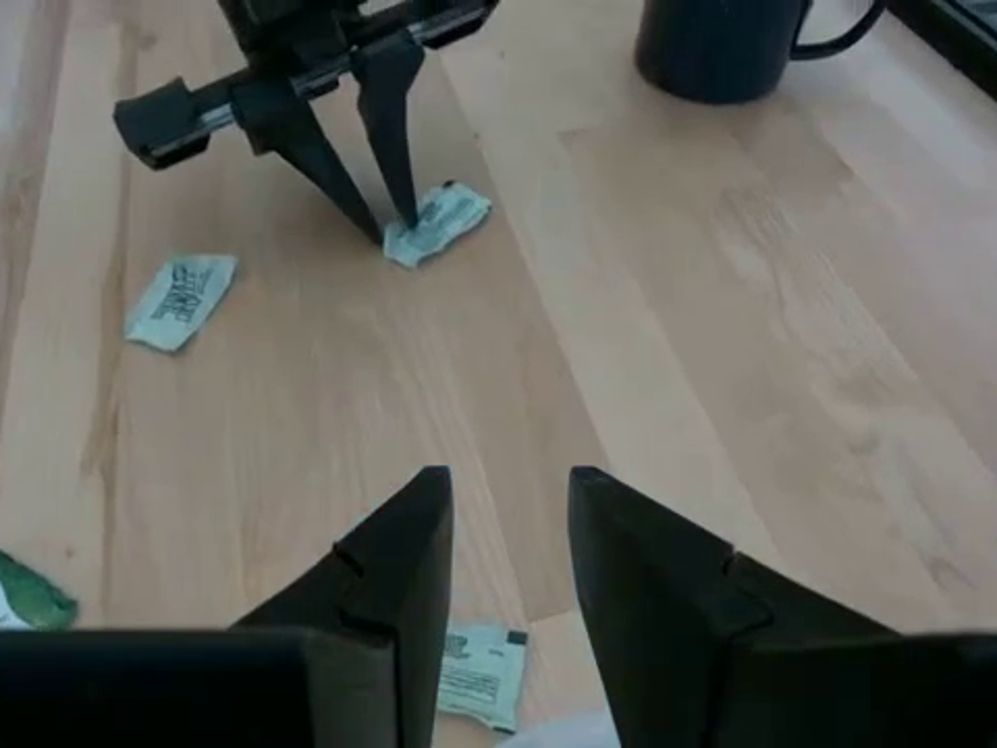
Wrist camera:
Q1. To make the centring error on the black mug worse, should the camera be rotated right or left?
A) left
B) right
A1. A) left

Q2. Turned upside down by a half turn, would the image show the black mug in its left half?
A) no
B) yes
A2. B) yes

